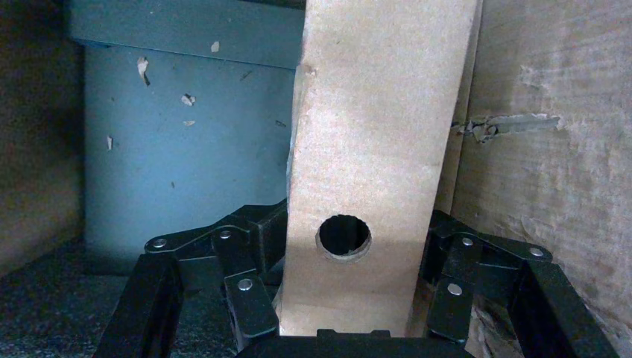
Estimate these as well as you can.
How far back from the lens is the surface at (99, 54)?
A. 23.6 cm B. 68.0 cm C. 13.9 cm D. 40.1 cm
A
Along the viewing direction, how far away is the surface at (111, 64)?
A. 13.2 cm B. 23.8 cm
B
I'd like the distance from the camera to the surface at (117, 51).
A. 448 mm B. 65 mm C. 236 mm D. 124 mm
C
